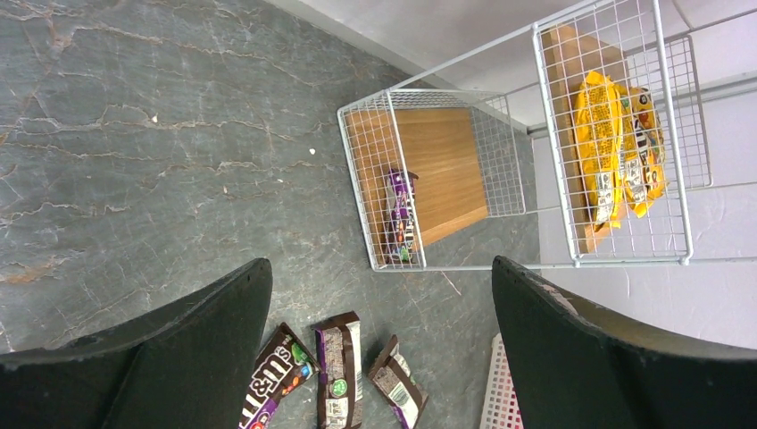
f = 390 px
### Report the longest visible dimension of the yellow candy bag at x=597, y=122.
[1] 11.9 cm
[2] 6.8 cm
[3] 3.8 cm
1

